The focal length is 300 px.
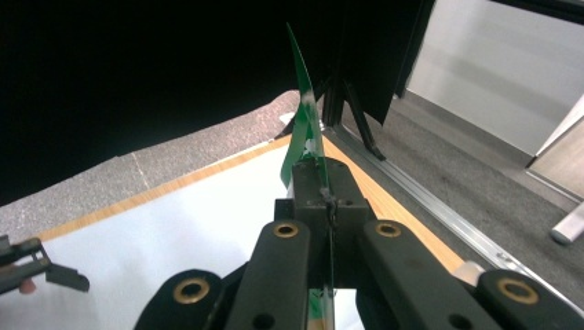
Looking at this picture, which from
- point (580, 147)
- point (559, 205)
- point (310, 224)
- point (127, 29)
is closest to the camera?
point (310, 224)

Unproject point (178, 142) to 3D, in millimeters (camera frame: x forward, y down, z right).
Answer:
(1567, -117, -592)

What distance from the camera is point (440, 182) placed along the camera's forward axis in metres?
1.402

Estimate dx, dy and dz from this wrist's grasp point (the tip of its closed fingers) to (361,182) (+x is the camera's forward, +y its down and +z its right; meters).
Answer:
(0.405, 0.024, 0.112)

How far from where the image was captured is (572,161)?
1.511m

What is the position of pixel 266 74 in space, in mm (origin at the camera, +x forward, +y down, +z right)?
(1388, -417, -115)

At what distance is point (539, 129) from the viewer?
137.8cm

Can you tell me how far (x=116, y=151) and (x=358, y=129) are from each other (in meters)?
1.107

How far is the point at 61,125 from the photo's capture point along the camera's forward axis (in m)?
0.997

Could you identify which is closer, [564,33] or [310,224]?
[310,224]

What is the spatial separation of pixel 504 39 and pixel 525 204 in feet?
2.444

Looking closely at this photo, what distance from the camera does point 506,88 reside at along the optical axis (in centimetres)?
141.6

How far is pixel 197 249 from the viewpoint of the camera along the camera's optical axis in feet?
1.306

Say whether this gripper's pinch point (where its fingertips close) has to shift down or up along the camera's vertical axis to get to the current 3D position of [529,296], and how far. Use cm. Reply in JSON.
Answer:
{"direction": "down", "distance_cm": 1.7}

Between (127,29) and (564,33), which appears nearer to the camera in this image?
(127,29)

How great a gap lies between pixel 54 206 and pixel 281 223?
157.0cm

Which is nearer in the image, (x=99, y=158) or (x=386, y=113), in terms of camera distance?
(x=99, y=158)

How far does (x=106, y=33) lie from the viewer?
90.1 cm

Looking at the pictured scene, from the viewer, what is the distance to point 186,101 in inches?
48.48

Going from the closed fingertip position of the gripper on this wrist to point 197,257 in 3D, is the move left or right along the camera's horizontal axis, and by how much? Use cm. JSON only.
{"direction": "left", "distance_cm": 13.1}

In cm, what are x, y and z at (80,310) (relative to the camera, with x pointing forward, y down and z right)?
(34.1, 16.7, -24.2)

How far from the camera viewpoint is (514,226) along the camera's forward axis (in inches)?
48.58

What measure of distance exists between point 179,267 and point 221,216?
0.291ft

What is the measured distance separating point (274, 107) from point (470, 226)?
1.185 meters

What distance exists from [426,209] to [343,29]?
876mm

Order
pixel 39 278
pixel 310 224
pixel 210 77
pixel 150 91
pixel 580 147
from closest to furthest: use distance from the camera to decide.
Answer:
pixel 310 224, pixel 39 278, pixel 150 91, pixel 210 77, pixel 580 147

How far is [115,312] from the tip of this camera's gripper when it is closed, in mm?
351
